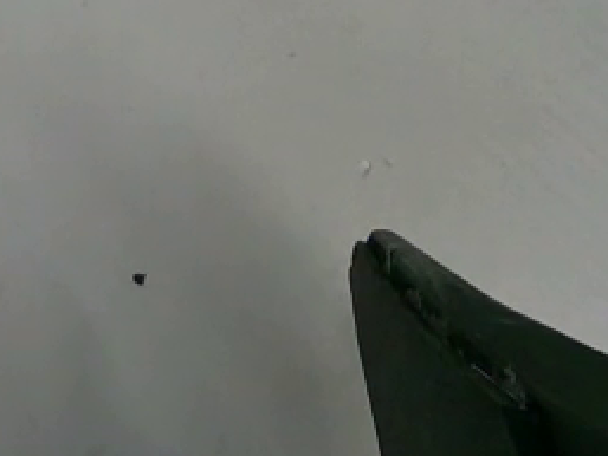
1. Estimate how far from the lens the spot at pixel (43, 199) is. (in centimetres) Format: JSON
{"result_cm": 25.5}
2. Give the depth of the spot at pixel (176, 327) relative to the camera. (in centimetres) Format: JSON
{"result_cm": 24.6}
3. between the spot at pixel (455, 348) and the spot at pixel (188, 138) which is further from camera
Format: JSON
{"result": "spot at pixel (188, 138)"}
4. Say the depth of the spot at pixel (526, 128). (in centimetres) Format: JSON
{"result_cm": 25.1}
